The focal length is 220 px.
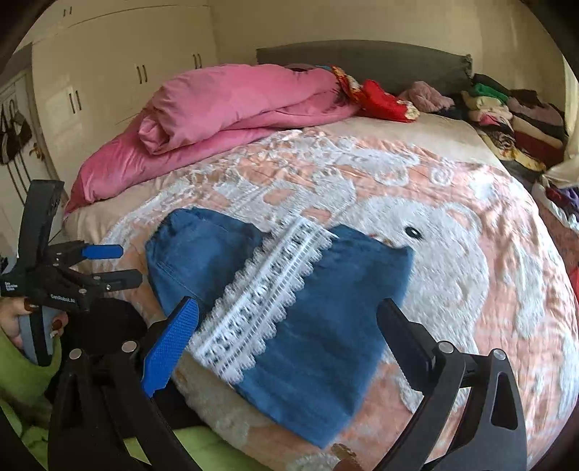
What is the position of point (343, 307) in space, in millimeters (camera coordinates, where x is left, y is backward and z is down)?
(-56, -207, 68)

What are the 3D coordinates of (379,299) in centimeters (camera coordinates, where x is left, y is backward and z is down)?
(-9.2, -20.4, 6.1)

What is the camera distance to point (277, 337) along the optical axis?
0.20m

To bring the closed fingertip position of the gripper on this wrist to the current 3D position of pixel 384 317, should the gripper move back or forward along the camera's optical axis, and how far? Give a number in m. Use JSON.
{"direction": "back", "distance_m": 0.036}

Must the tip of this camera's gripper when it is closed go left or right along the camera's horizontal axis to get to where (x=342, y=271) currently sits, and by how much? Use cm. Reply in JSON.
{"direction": "right", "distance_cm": 5.8}

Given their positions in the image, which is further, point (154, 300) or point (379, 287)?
point (154, 300)

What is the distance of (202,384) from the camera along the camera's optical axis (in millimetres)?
195

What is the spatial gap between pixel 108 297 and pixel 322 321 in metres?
0.36

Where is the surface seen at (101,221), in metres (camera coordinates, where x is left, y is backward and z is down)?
(0.492, -0.437, -0.045)

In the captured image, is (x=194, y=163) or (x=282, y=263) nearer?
(x=282, y=263)

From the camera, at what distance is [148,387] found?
0.05m

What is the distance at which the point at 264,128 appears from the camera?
739mm

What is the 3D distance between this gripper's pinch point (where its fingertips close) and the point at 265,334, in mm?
94

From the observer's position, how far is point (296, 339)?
19.4 cm

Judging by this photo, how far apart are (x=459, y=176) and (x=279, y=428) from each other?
1.980 feet

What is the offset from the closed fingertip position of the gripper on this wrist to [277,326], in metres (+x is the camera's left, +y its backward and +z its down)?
(0.011, -0.075, 0.049)

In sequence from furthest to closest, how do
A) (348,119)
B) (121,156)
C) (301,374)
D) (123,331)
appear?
(348,119) > (121,156) > (123,331) > (301,374)

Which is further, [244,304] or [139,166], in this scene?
[139,166]

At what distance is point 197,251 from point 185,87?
538mm

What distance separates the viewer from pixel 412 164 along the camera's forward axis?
0.46 metres

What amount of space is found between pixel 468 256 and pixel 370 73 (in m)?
1.94

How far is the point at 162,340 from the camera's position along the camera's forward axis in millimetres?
71

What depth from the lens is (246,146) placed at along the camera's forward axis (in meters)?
0.66

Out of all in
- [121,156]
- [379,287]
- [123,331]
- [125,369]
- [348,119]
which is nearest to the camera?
[125,369]

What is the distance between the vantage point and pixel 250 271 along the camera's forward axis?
0.782 feet

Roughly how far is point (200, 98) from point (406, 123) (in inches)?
35.40

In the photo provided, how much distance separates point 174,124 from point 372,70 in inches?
71.29
